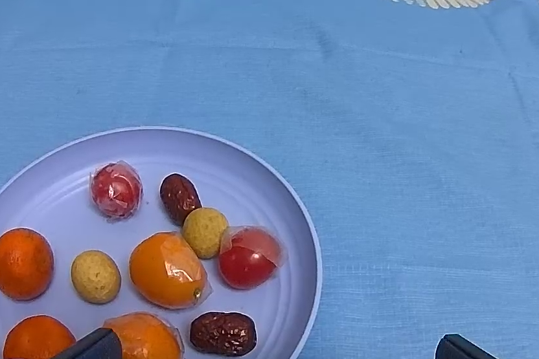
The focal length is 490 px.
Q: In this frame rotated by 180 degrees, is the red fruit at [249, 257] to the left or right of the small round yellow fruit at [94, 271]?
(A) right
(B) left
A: B
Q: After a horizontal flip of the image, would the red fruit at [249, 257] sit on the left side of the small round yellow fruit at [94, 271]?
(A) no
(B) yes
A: B
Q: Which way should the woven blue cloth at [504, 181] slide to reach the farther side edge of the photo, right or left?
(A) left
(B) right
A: A
